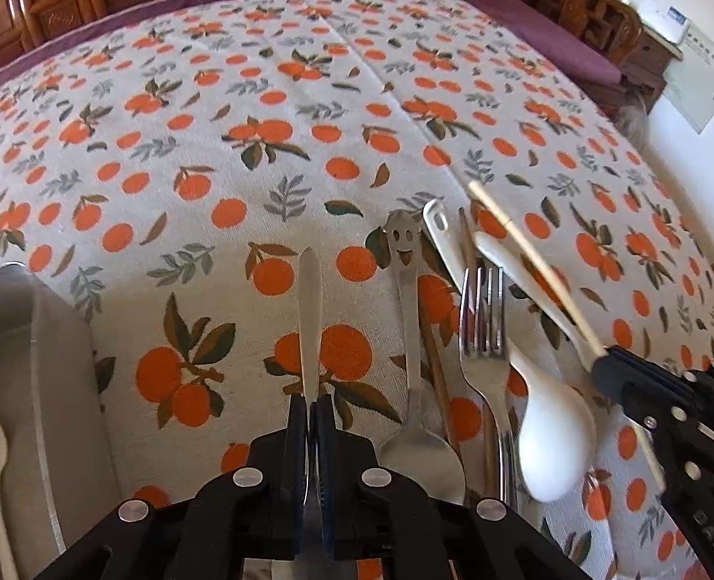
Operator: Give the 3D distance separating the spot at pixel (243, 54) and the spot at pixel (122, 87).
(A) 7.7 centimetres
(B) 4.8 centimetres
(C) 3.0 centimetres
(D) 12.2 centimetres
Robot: (D)
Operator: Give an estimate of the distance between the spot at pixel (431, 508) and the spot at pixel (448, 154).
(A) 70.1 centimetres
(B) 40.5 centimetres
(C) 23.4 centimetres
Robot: (C)
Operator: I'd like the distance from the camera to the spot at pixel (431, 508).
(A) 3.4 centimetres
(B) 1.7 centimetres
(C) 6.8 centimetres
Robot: (C)
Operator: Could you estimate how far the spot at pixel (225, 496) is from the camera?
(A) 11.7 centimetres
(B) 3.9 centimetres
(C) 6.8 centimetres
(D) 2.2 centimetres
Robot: (C)
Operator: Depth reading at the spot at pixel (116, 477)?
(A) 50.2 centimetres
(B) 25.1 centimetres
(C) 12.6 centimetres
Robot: (C)
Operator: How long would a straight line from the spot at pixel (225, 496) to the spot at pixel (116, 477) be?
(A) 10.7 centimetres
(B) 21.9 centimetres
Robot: (A)
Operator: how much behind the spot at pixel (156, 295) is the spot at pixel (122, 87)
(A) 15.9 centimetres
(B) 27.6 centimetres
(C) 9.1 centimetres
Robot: (C)
